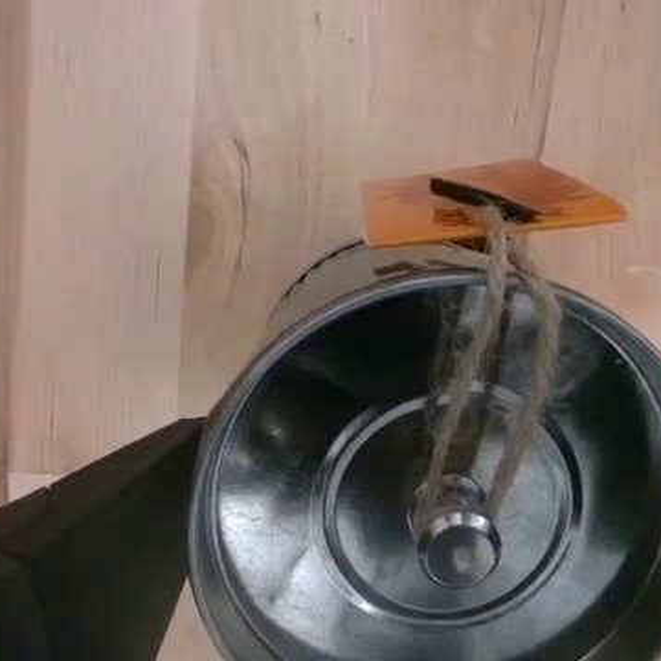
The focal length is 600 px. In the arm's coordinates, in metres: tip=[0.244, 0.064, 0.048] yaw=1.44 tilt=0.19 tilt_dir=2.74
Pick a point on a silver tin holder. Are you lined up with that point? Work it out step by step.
Silver tin holder: pixel (454, 492)
Spot straight below the gripper: (435, 436)
Offset right in the picture ≈ 0.000 m
Offset up in the picture ≈ -0.001 m
Picture right, in the arm's axes = (cos(yaw), sin(yaw)) = (cos(1.44), sin(1.44)) = (0.130, 0.991)
Picture up, in the arm's axes = (-sin(yaw), cos(yaw)) = (-0.991, 0.130)
Move = offset right × picture right + offset up × picture up = 0.000 × (0.130, 0.991) + (-0.001) × (-0.991, 0.130) = (0.001, 0.000) m
New position = tip + move = (0.244, 0.064) + (0.001, 0.000) = (0.245, 0.064) m
Length of the move = √(0.001² + 0.000²) = 0.001 m
Lined up (within 0.02 m)? 0.001 < 0.02, so yes
